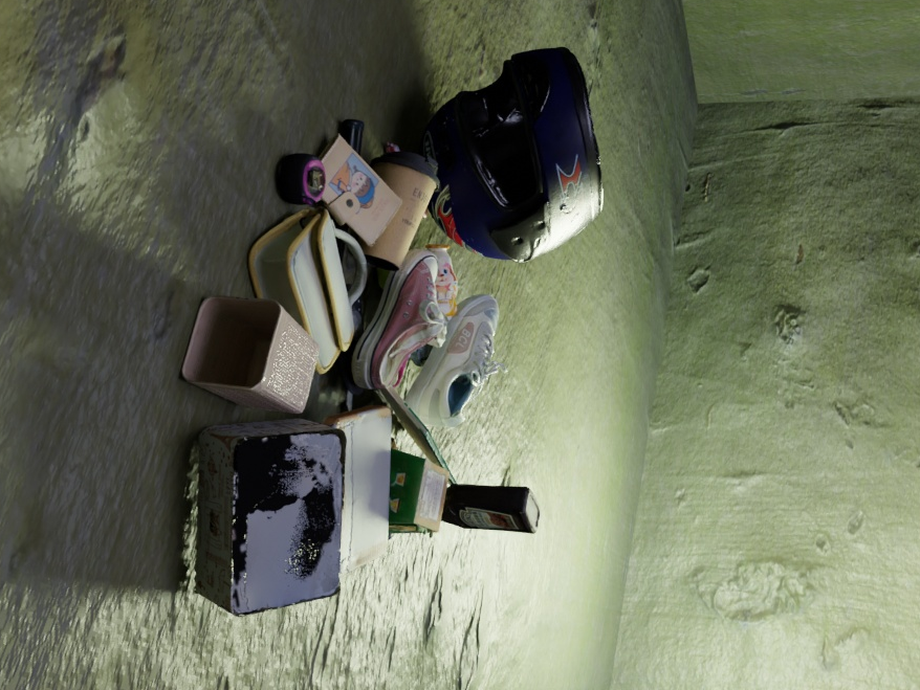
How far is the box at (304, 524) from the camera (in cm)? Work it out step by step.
Opposite edges: (292, 418), (292, 604)
Physical size across the view ≈ 19.5 cm
Size in pixels = 604 − 418 = 186 px
Focal length ≈ 960 px
Distance from the camera = focal length × physical size ÷ size in pixels = 960 × 19.5 ÷ 186 = 100.6 cm
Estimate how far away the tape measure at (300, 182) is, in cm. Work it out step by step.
Opposite edges: (300, 153), (300, 205)
Physical size across the view ≈ 5.8 cm
Size in pixels = 205 − 153 = 52 px
Distance from the camera = focal length × physical size ÷ size in pixels = 960 × 5.8 ÷ 52 = 107.1 cm
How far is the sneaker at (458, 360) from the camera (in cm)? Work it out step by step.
Opposite edges: (497, 302), (423, 423)
Physical size across the view ≈ 20.5 cm
Size in pixels = √((497 − 423)² + (423 − 302)²) = 142 px
Distance from the camera = focal length × physical size ÷ size in pixels = 960 × 20.5 ÷ 142 = 138.6 cm
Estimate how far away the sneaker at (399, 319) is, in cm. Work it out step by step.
Opposite edges: (444, 249), (375, 390)
Physical size across the view ≈ 19.8 cm
Size in pixels = √((444 − 375)² + (390 − 249)²) = 157 px
Distance from the camera = focal length × physical size ÷ size in pixels = 960 × 19.8 ÷ 157 = 121.1 cm
